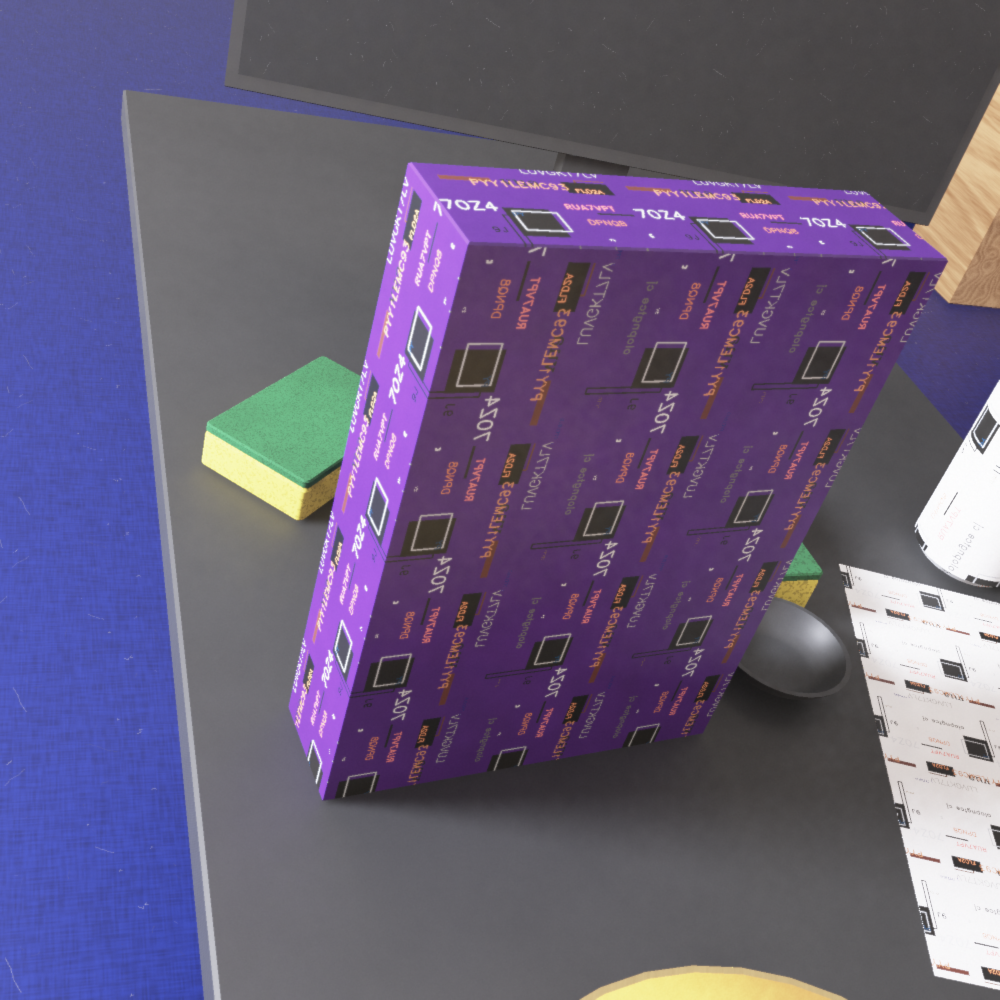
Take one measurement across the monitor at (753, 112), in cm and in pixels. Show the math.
Real span ≈ 51.0 cm
Edges: (356, 112), (984, 112)
Apparent span = 984 - 356 = 628 px
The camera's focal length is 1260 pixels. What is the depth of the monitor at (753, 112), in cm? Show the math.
Depth = focal length * real span / apparent span = 1260 * 51.0 / 628 = 102.3 cm
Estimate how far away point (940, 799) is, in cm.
66.8
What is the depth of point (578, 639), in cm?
56.2
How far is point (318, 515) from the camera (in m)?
0.722
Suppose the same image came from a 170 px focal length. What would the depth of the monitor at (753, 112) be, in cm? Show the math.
Depth = focal length * real span / apparent span = 170 * 51.0 / 628 = 13.8 cm
